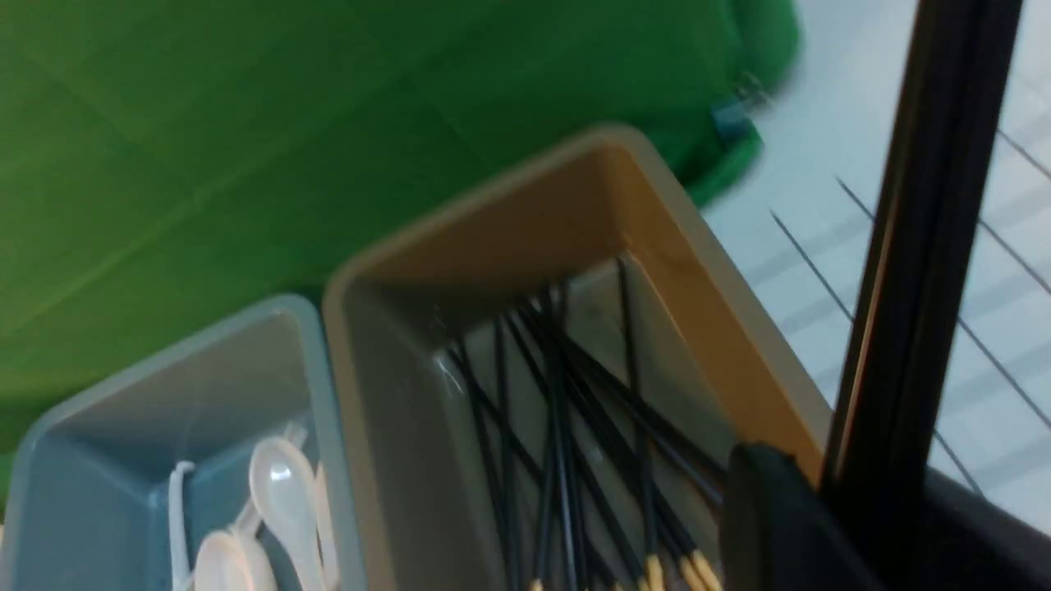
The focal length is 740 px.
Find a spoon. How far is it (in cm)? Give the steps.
Position in the image: (279, 466)
Endpoints: (261, 517), (315, 512)
Span in the image = sqrt((315 - 261)^2 + (517 - 512)^2) = 54 px
True span: about 3.3 cm
Distance from the camera = focal length * true span / span in the image = 740 * 3.3 / 54 = 45.2 cm
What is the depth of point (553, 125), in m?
0.445
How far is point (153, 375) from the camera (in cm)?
46.8
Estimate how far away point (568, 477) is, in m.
0.425
